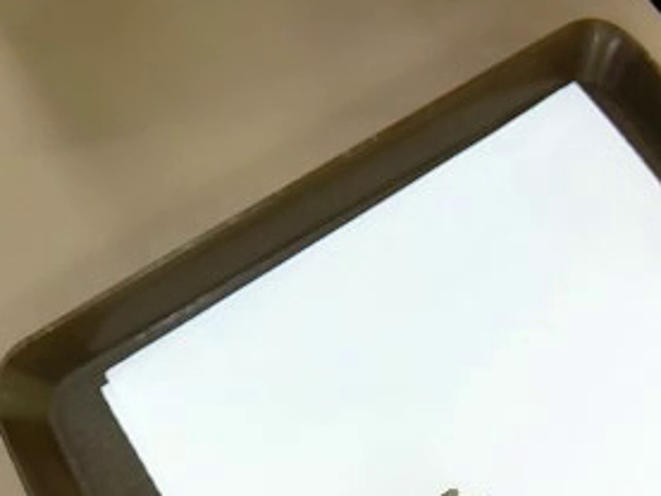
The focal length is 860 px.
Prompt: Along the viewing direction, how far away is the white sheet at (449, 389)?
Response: Looking through the camera, the white sheet at (449, 389) is about 0.410 metres away.

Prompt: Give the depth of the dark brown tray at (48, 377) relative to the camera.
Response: Measured from the camera, the dark brown tray at (48, 377) is 0.413 metres away.

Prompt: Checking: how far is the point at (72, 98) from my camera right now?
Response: Looking through the camera, the point at (72, 98) is about 0.485 metres away.

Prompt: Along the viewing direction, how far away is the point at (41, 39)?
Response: The point at (41, 39) has a depth from the camera of 0.500 metres.

